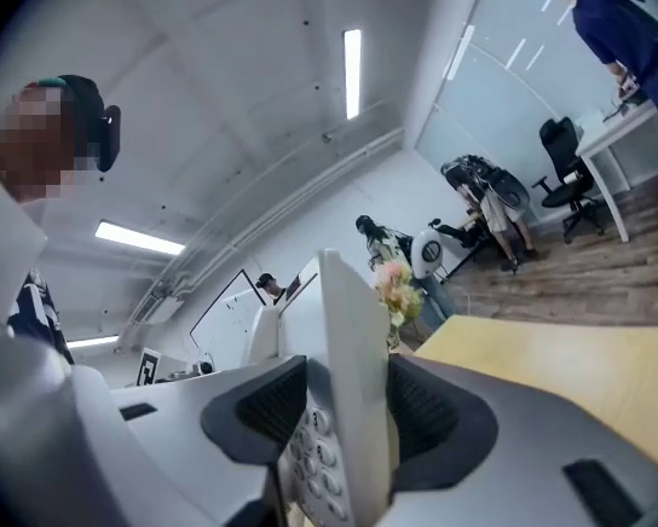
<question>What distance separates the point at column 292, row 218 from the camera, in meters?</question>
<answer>Estimated at 3.699 meters.</answer>
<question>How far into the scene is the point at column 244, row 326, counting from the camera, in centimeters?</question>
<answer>Depth: 159.5 centimeters.</answer>
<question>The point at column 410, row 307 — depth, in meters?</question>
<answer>It's 0.356 meters away.</answer>
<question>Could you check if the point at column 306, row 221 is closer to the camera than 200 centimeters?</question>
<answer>No.</answer>
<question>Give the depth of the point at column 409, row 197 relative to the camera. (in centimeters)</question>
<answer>Depth: 338.6 centimeters.</answer>
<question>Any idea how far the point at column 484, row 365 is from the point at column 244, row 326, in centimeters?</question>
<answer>The distance is about 176.2 centimeters.</answer>
